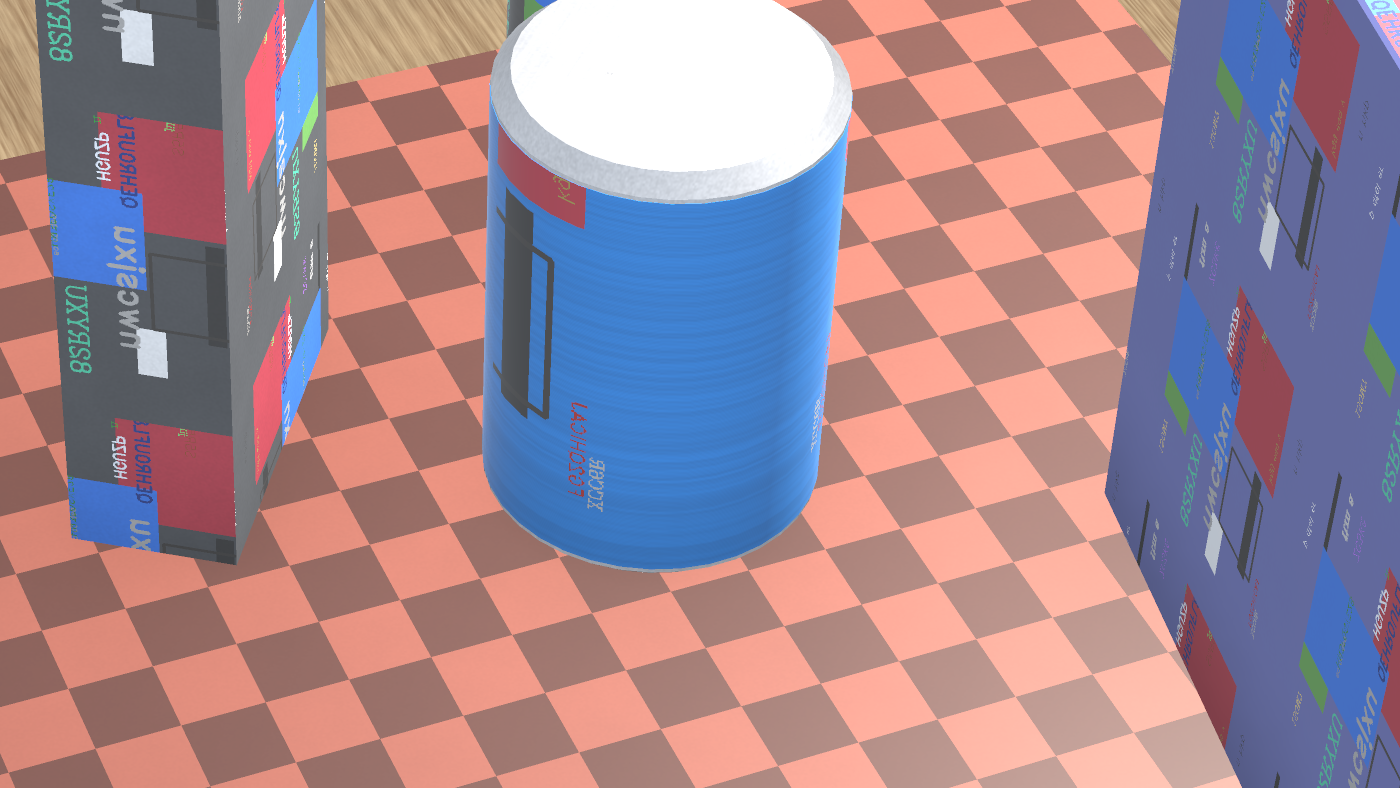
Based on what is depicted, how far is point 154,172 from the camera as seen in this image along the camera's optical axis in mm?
825

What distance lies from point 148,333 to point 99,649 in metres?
0.070

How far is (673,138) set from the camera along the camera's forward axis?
83.4 cm

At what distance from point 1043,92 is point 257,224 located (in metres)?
0.251

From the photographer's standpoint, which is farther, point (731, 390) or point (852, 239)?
point (852, 239)

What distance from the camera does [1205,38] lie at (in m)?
0.824

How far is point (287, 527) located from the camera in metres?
0.903

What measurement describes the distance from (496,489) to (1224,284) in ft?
0.562

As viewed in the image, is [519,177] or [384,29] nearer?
[519,177]

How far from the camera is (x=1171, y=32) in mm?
2492

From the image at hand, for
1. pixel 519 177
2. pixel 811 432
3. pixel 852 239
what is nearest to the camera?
pixel 519 177

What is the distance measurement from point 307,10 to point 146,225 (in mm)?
68

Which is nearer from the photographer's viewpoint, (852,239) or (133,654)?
(133,654)

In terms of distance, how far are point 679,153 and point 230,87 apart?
0.090 metres

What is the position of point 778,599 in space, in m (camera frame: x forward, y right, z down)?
(0.894, 0.017, 0.044)

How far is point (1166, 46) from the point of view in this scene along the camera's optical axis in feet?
8.139

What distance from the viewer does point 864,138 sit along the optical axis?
3.334 feet

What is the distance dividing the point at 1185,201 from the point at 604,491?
136 millimetres

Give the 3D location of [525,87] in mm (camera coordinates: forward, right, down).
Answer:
(844, -35, -62)

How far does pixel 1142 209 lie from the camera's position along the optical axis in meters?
1.001

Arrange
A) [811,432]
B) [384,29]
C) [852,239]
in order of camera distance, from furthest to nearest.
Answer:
[384,29]
[852,239]
[811,432]

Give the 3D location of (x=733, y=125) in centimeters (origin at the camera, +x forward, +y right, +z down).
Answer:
(83.8, 0.7, -5.4)

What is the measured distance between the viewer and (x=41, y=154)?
0.996 metres
